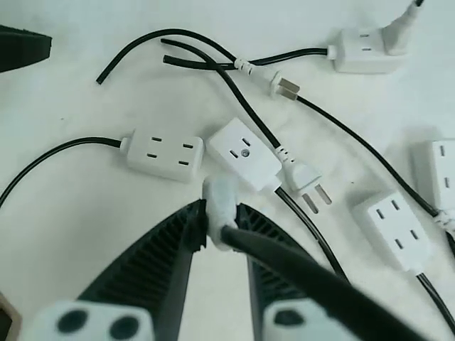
1. If the square white socket tows the corded outlet block @ (159, 150) behind it, which way is the pair heading in the image, left or right?
right
2. Would pulling the square white socket toward the corded outlet block @ (159, 150) mean dragging it to the right in the image?
no
